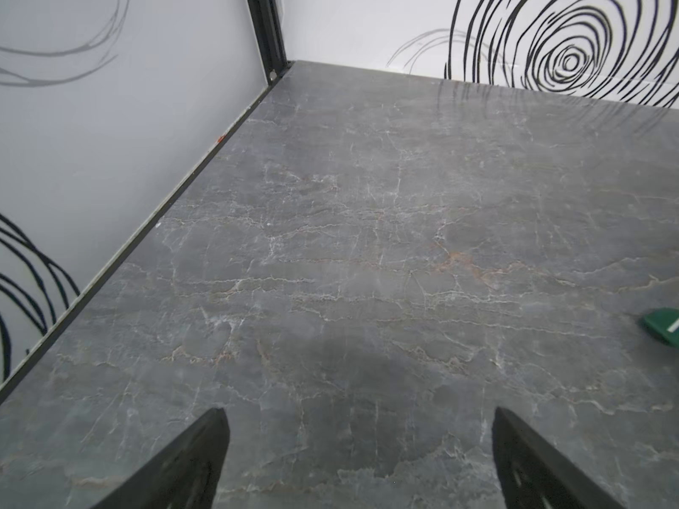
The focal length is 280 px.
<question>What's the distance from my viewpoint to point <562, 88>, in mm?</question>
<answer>Relative to the camera, point <562, 88> sits at a depth of 387 millimetres.</answer>
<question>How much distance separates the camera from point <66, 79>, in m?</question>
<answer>The distance from the camera to point <66, 79> is 0.249 metres.</answer>
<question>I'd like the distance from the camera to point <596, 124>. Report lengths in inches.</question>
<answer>Along the camera's viewing axis, point <596, 124> is 12.3 inches out.</answer>
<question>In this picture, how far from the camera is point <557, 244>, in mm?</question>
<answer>From the viewpoint of this photo, point <557, 244> is 222 millimetres away.</answer>
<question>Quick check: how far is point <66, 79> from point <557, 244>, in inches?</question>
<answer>A string stretched from point <66, 79> to point <557, 244> would measure 16.5 inches.</answer>
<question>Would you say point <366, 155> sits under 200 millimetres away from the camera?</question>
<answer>No</answer>
